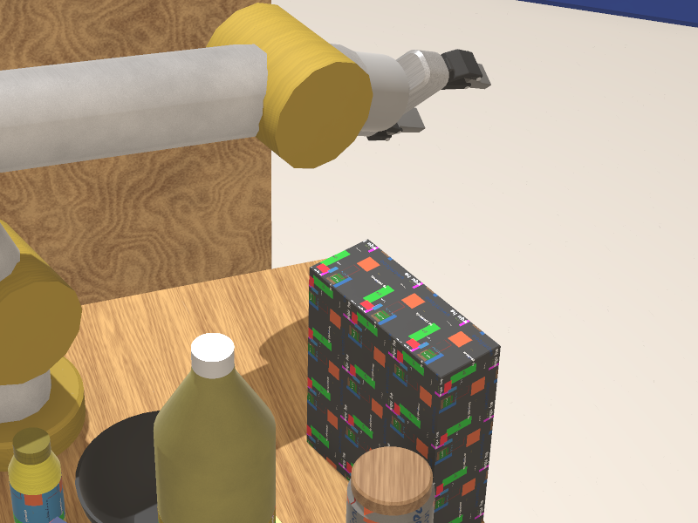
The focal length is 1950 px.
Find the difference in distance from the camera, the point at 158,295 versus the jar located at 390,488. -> 0.37 metres
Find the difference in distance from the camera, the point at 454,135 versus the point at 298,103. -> 1.59 metres
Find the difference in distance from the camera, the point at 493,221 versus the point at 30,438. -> 1.46 metres
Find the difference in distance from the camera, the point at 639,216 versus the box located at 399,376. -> 1.50 metres
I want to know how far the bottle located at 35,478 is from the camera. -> 1.57 metres
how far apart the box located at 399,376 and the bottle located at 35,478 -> 0.31 metres
